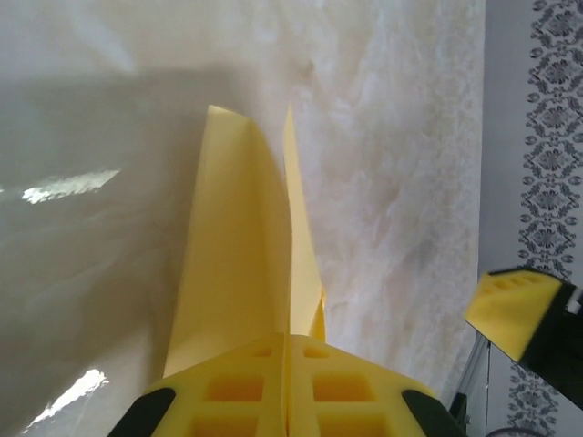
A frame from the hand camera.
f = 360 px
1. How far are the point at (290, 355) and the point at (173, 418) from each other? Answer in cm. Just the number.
2.9
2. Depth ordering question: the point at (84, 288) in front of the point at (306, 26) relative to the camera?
Yep
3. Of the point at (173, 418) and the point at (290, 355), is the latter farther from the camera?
Yep
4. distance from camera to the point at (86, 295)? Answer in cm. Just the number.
8.7
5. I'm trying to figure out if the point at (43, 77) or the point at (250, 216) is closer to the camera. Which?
point at (43, 77)
